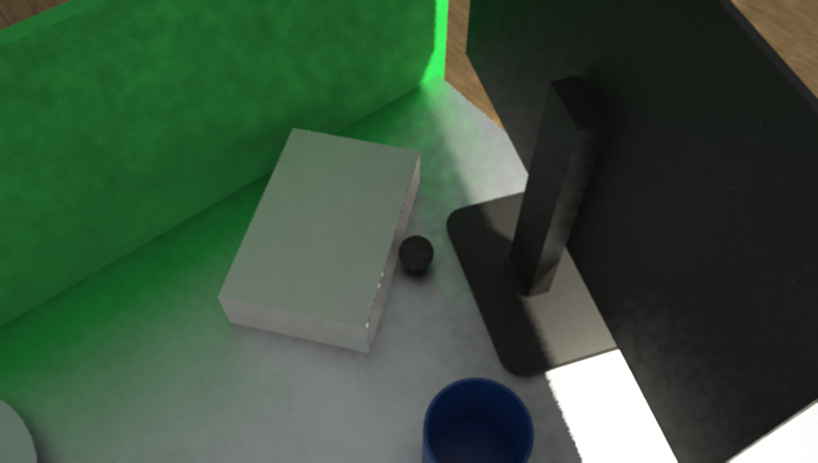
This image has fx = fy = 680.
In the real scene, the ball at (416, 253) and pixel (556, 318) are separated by 16.6 centimeters, point to point.
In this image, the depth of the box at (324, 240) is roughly 72.1 centimeters.
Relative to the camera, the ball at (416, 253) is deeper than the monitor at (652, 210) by 24.9 centimeters.
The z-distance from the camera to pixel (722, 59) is 37.7 centimeters.
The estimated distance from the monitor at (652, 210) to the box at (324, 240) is 35.3 centimeters.
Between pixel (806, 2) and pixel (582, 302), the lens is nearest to pixel (582, 302).
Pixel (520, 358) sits 70.0 centimeters from the camera.
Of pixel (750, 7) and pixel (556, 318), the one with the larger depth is pixel (750, 7).
